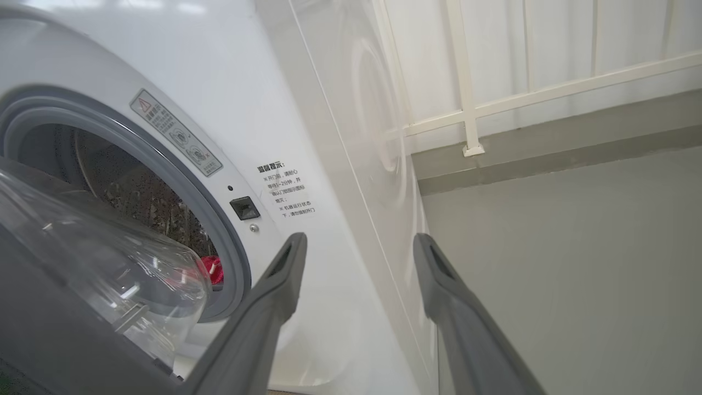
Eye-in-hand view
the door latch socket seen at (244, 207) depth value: 0.24 m
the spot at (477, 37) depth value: 0.83 m
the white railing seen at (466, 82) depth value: 0.84 m
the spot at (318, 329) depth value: 0.29 m
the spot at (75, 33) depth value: 0.17 m
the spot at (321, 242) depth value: 0.22 m
